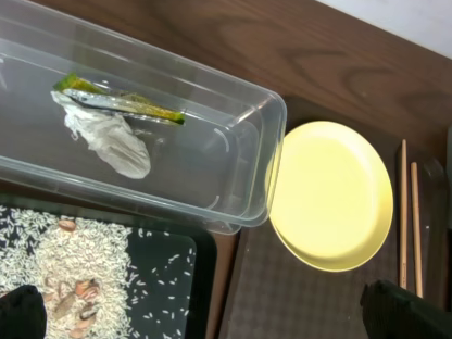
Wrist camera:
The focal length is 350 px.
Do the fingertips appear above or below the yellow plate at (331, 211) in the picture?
Below
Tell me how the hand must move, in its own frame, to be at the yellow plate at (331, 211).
Right 16.8 centimetres, then down 16.5 centimetres, then forward 31.6 centimetres
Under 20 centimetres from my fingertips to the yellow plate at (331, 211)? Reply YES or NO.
NO
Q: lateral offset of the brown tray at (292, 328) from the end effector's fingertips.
Right 10.8 centimetres
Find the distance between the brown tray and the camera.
41.1 centimetres
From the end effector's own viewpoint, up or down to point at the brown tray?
Down
